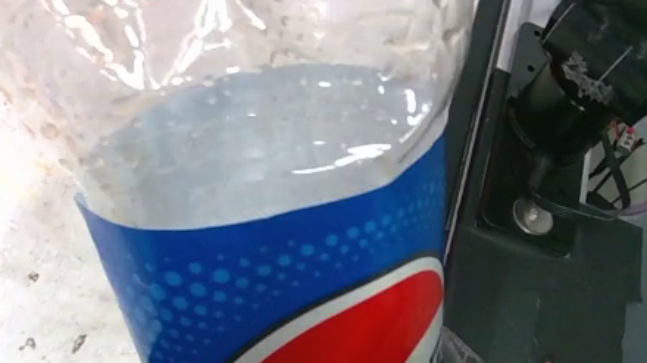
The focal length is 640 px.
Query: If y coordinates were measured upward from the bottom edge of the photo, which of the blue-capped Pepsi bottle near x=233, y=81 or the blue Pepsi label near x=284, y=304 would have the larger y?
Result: The blue-capped Pepsi bottle.
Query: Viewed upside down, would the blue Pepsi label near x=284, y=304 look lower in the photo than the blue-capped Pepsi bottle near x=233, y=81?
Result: No.
